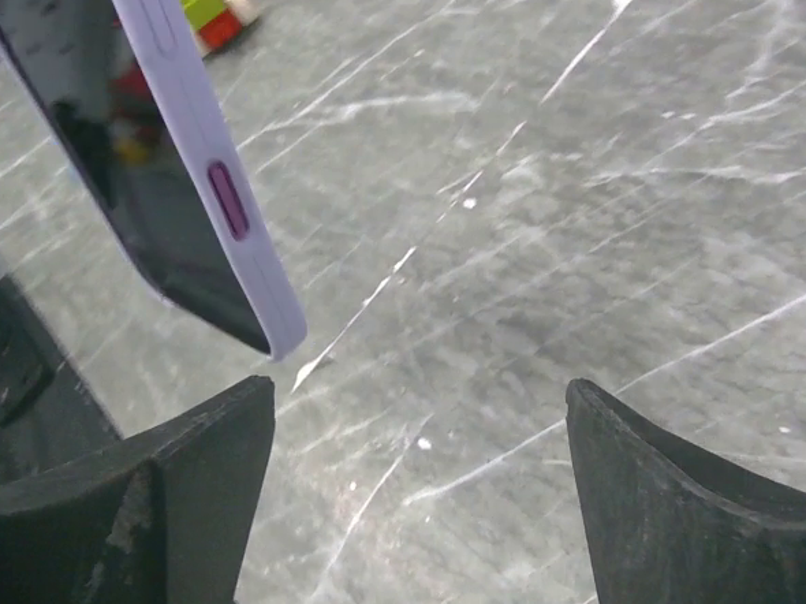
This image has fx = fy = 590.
How far are the pincers' tips from the pink-edged phone?
(1) 0.181 m
(2) 0.102 m
Answer: 2
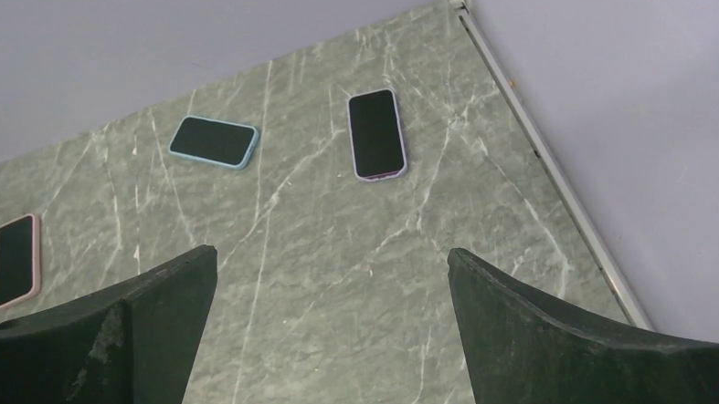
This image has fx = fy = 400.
How far are the pincers' tips from the lilac case near (390, 174)?
(1) 0.423 m
(2) 0.196 m
(3) 0.912 m
Answer: 1
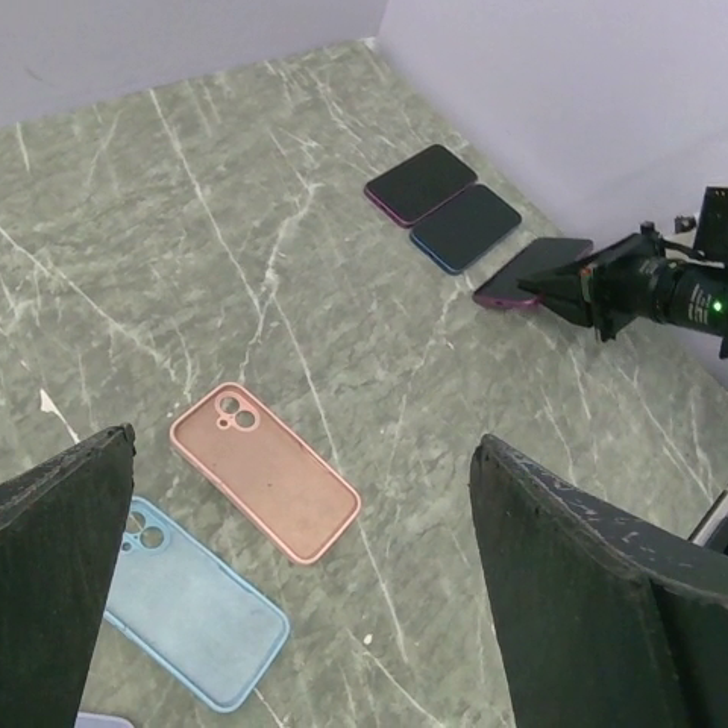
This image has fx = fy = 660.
How far are the pincers' tips from the phone case near (229, 436)?
(1) 0.675 m
(2) 1.188 m
(3) 2.091 m
(4) 0.384 m
Answer: 4
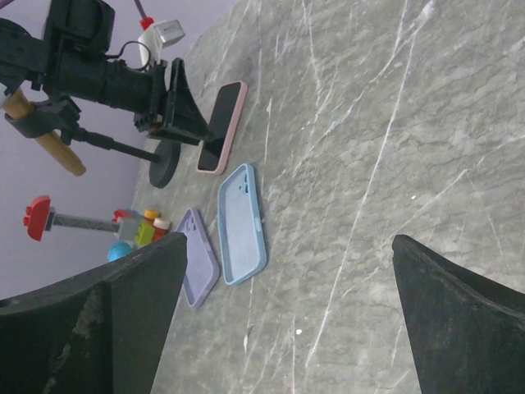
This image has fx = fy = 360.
How far are the pincers' tips from the blue case near (243, 248)?
(1) 0.198 m
(2) 0.310 m
(3) 0.081 m
(4) 0.127 m
Answer: 2
